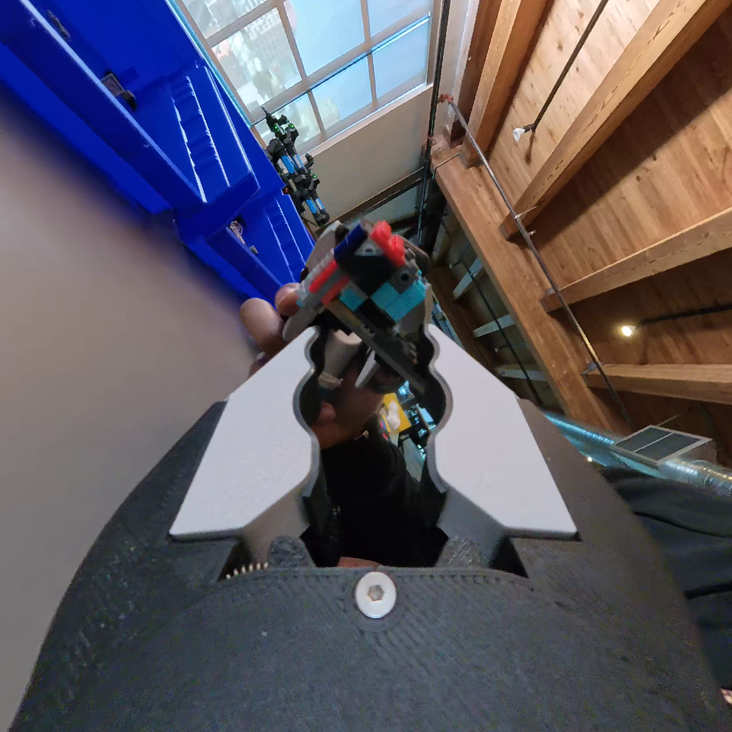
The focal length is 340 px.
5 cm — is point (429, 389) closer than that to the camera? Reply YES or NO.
NO
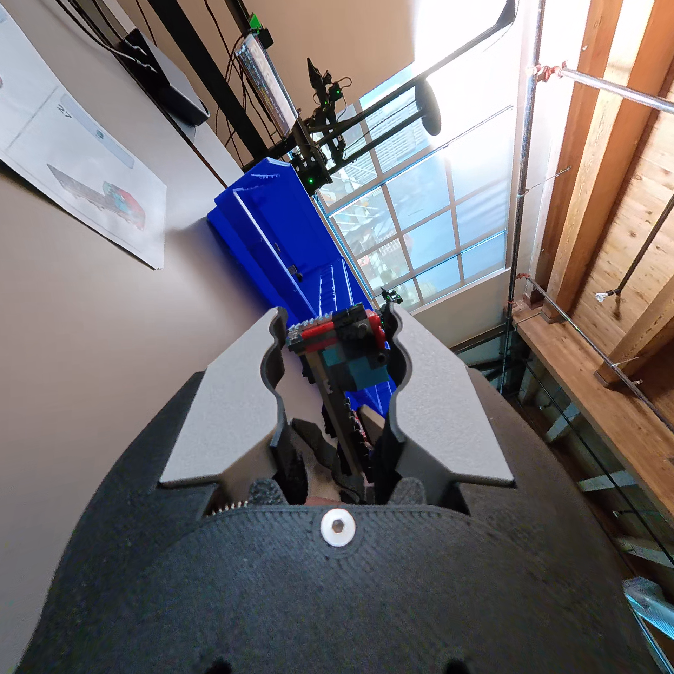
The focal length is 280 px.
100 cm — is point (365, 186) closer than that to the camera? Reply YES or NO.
NO
